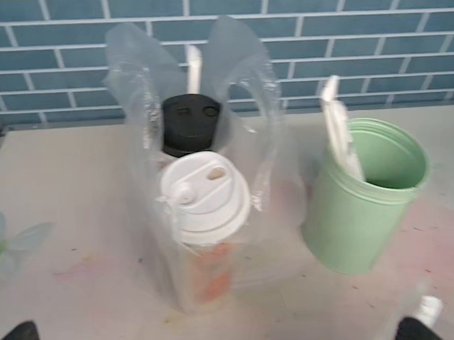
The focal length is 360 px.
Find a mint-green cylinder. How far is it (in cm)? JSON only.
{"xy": [354, 212], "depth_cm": 39.1}
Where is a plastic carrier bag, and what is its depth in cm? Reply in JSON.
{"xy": [276, 252], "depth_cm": 47.1}
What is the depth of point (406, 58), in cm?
66.9
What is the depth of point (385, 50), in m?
0.653
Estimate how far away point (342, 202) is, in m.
0.391
